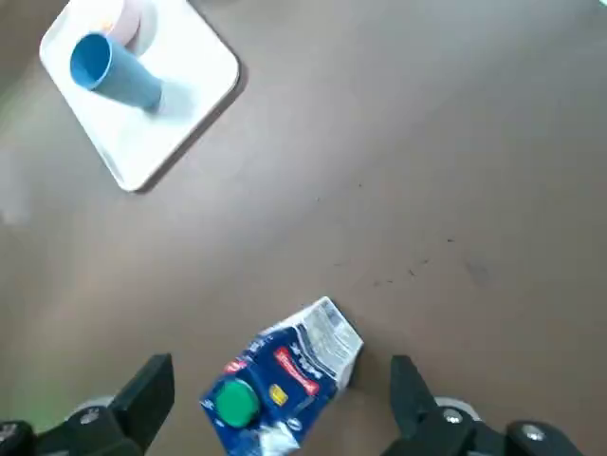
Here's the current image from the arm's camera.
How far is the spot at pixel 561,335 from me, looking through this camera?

Depth: 36.8 cm.

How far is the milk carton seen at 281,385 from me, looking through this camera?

Depth: 27.9 cm.

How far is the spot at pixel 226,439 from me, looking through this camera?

Depth: 28.0 cm.

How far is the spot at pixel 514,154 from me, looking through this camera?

Depth: 39.5 cm.

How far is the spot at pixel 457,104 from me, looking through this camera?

Depth: 41.8 cm.

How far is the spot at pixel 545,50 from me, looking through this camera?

Depth: 39.1 cm.

